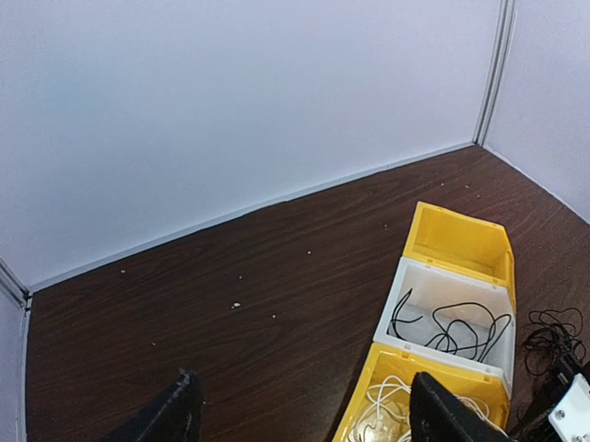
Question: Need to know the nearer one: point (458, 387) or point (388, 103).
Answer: Point (458, 387).

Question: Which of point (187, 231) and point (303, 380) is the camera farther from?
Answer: Point (187, 231).

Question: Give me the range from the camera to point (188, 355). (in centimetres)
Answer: 35.1cm.

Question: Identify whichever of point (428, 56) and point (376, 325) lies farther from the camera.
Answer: Point (428, 56).

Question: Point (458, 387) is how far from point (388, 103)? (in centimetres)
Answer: 52.9cm.

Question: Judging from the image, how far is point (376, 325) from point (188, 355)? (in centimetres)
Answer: 24.4cm.

